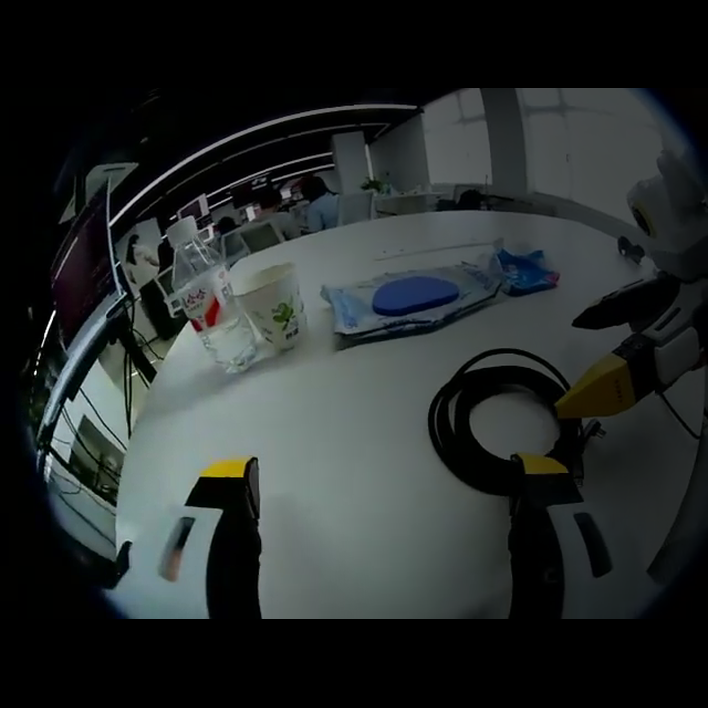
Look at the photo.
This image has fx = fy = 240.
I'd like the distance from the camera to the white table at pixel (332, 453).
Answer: 15.0 cm.
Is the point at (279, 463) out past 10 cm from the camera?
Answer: Yep.
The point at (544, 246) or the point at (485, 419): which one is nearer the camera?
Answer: The point at (485, 419).
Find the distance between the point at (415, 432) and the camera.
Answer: 15.4 cm.
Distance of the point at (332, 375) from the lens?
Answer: 20.8 cm.
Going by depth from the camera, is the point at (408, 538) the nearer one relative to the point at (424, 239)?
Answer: Yep.
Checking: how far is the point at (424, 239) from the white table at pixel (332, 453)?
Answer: 54.4 cm.
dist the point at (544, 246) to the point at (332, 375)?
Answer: 62.6 cm.
